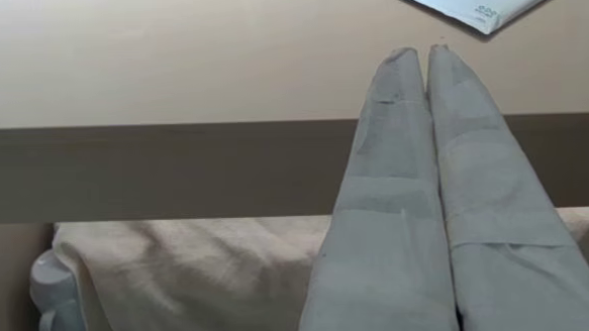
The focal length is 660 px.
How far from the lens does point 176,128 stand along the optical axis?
1.470ft

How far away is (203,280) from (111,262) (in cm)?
10.5

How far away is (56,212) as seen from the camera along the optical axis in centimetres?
52.2

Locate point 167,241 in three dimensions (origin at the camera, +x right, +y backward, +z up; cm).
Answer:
(-14.5, -79.0, -8.6)

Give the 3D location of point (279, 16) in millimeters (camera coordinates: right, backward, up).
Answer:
(-12, -534, 123)

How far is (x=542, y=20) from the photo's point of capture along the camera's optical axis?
495mm

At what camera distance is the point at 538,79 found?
1.452 feet

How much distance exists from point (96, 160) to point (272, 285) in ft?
1.140

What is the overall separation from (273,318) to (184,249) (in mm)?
130

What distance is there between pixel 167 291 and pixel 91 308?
0.286 feet

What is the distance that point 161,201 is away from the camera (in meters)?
0.503

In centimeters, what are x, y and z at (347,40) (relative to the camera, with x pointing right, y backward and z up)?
(4.1, -49.8, 9.6)

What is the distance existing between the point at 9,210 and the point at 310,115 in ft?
0.818

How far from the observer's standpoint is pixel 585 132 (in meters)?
0.423

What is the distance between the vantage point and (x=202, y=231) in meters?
0.790

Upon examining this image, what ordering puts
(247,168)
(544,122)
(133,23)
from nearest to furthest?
(544,122) → (247,168) → (133,23)

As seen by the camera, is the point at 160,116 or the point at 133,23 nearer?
the point at 160,116

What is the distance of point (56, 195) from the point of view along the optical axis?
0.505 meters

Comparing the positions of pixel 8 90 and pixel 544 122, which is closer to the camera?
pixel 544 122

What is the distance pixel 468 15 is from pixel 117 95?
0.270 meters

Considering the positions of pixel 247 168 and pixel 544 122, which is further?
pixel 247 168

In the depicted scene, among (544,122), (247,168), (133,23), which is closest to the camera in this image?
(544,122)

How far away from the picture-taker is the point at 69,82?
49.1 cm
